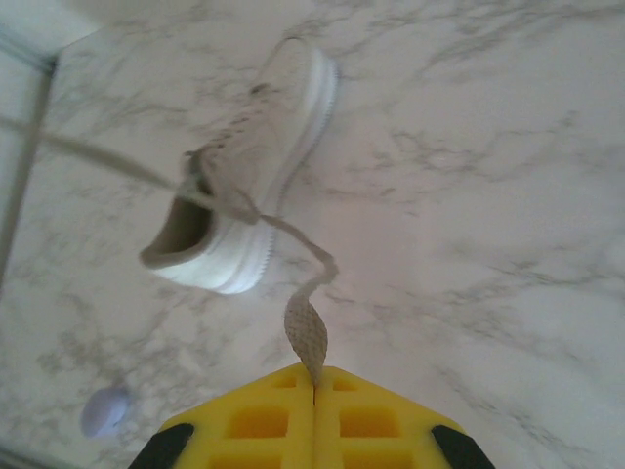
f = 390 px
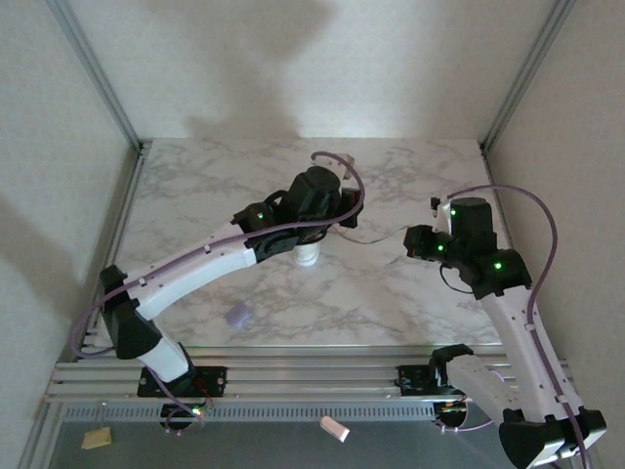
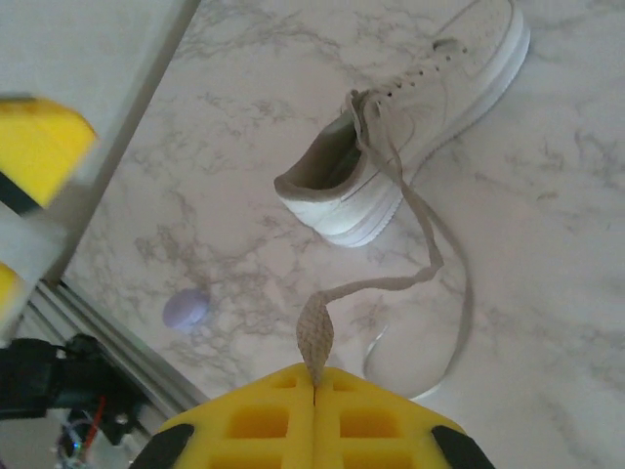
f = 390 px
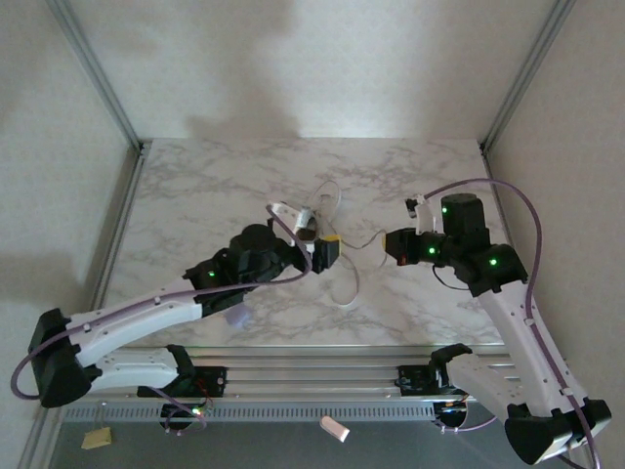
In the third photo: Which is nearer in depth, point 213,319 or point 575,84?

point 575,84

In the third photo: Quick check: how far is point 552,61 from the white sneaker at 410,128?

16 centimeters

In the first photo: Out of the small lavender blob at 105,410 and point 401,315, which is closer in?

point 401,315

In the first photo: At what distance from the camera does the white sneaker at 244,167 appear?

35 centimeters

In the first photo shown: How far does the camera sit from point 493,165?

32 centimeters

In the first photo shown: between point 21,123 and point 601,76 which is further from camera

point 21,123

